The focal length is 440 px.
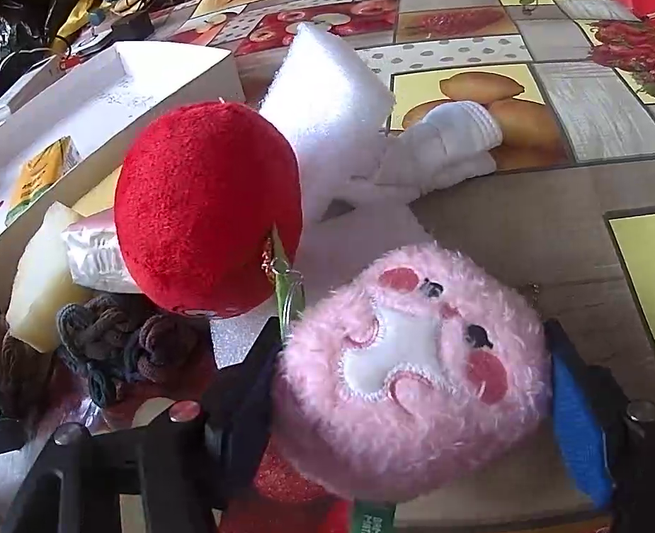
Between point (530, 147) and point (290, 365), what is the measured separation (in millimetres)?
175

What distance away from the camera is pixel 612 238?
0.15m

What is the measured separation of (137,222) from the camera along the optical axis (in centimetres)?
10.6

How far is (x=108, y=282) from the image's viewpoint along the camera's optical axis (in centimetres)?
15.3

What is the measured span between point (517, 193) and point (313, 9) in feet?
1.23

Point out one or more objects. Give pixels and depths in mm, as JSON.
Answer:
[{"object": "rolled white cloth", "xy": [454, 149], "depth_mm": 185}, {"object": "pink plush toy", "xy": [413, 376], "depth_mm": 89}]

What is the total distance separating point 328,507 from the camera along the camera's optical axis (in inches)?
4.86

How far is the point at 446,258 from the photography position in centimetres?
10.8

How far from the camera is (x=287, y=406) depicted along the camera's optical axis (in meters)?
0.10

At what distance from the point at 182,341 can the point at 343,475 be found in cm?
10.0

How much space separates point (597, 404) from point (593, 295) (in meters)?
0.09

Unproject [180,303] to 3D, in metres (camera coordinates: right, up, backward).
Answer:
(-0.040, -0.011, -0.114)

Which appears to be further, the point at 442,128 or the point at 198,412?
the point at 442,128

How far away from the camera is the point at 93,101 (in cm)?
41.0

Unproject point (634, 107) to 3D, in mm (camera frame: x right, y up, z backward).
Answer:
(178, 91, -197)

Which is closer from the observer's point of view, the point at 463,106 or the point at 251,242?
the point at 251,242

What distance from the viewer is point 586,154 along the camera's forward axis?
188 millimetres

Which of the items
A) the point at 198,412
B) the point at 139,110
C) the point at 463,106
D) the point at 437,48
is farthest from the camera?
the point at 139,110
